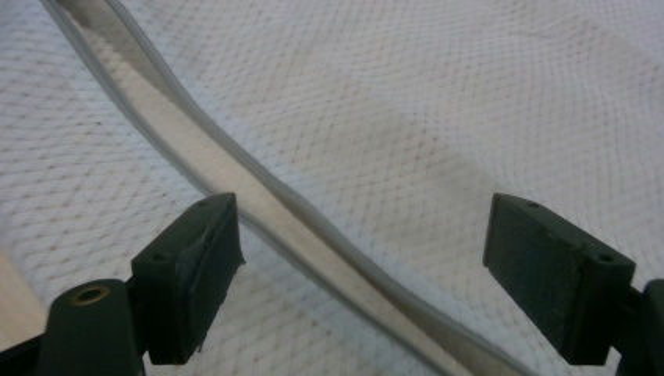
### Looking at this photo, what's the depth of the surface at (268, 359)?
12.2 cm.

### Give me the depth of the surface at (425, 132).
17.4 cm.

### How far is the surface at (232, 185) from me, looking through this camera?
15.3 cm.

### Along the viewing direction, how far away is the surface at (174, 137)?
16.1 cm.

